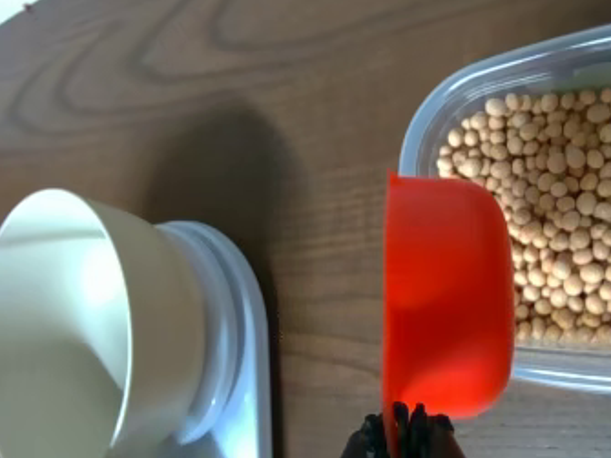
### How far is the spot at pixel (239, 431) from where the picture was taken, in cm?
35.4

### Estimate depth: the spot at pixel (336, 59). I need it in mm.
357

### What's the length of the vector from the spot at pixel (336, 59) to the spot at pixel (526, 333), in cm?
21.2

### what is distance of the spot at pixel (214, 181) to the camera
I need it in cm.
41.9

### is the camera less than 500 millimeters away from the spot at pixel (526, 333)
yes

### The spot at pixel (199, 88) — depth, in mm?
437

